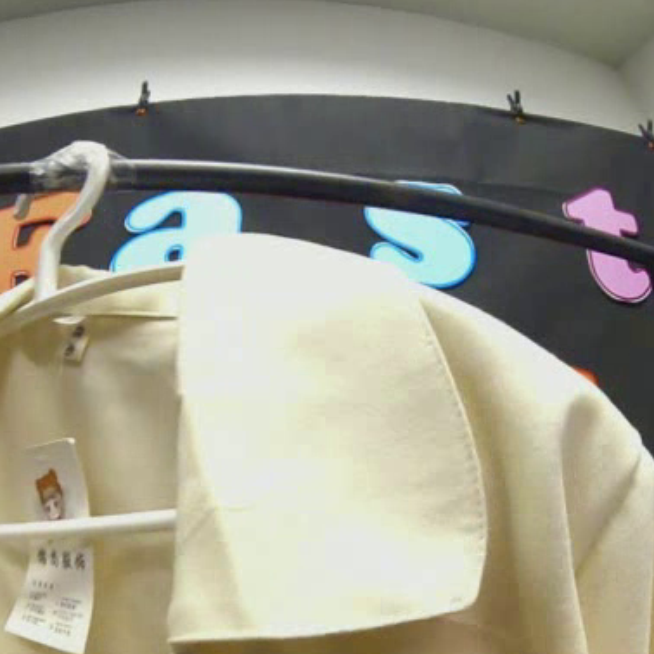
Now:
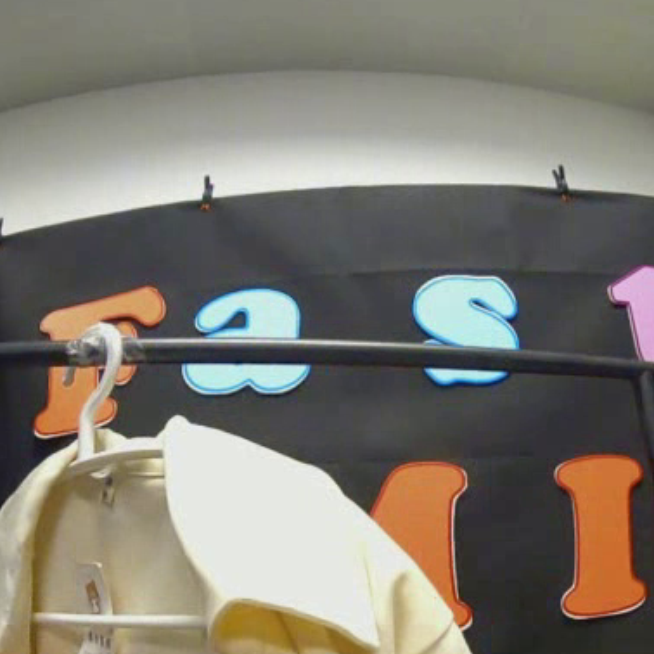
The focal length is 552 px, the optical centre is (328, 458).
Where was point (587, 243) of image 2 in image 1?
[541, 162]
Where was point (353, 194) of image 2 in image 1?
[300, 102]
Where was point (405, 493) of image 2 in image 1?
hidden
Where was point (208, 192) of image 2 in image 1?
[144, 97]
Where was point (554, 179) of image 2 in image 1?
[509, 102]
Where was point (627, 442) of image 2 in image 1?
[580, 354]
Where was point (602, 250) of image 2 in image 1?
[556, 170]
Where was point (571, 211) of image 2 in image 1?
[525, 133]
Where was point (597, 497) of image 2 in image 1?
hidden
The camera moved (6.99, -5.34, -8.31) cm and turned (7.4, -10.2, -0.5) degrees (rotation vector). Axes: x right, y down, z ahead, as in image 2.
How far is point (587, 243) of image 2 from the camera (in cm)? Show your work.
Same point in image 1: (541, 162)
Lens distortion: too large to triangulate
Depth by eye ≈ 108.2 cm
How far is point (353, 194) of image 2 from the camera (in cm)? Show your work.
Same point in image 1: (300, 102)
Lens distortion: too large to triangulate
Depth by eye ≈ 117.9 cm
